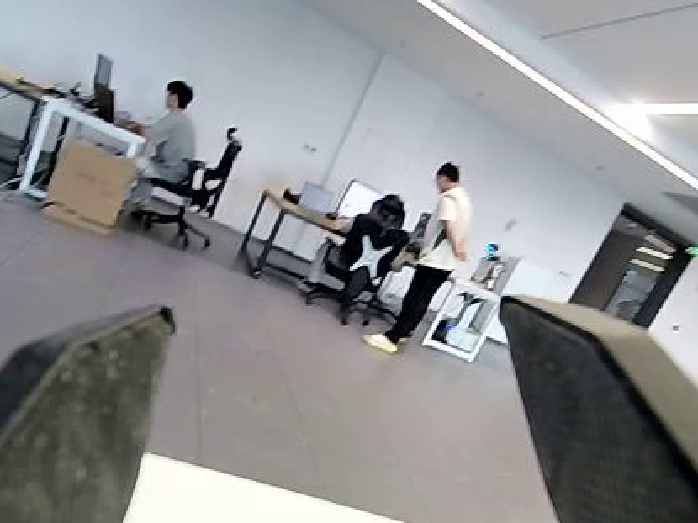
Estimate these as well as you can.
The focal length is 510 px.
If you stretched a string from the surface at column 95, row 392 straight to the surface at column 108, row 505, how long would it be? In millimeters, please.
18 millimeters

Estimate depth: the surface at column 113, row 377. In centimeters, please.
7.3 centimeters

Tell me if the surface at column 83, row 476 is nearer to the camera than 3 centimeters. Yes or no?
No

